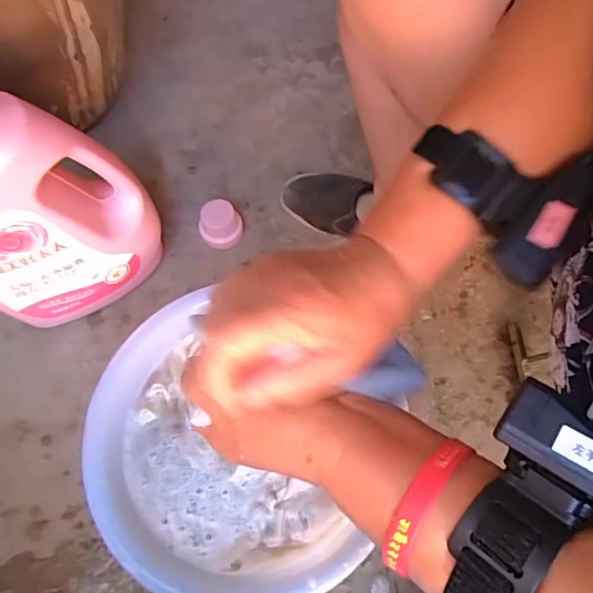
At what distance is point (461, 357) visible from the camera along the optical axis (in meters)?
0.683

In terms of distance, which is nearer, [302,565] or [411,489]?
[411,489]

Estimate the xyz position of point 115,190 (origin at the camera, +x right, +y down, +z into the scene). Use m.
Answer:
(-0.210, -0.123, 0.616)

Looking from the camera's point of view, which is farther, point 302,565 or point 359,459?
point 302,565

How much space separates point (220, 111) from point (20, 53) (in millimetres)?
315

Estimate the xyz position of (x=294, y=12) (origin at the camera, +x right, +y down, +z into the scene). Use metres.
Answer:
(-0.003, -0.525, 0.956)

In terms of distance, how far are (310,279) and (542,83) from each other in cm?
16.3

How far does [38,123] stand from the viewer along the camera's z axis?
1.674 feet

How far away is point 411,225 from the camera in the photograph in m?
0.294

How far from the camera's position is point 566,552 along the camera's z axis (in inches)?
8.27

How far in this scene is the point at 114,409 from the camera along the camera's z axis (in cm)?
59.3

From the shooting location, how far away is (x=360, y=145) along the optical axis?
0.828 meters

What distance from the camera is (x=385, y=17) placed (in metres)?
0.350

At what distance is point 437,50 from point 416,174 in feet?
0.350

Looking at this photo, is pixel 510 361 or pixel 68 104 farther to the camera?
pixel 68 104

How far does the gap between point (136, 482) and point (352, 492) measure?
1.269 ft

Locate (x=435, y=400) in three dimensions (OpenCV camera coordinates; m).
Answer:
(0.175, 0.130, 0.663)

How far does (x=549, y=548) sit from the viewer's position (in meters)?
0.209

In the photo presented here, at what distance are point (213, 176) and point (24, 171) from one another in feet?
1.134

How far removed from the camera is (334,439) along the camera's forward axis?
264 millimetres

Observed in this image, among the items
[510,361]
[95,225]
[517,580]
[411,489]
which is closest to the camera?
[517,580]

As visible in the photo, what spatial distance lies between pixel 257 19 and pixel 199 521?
850mm

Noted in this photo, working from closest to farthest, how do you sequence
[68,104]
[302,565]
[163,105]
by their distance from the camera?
[302,565] → [68,104] → [163,105]
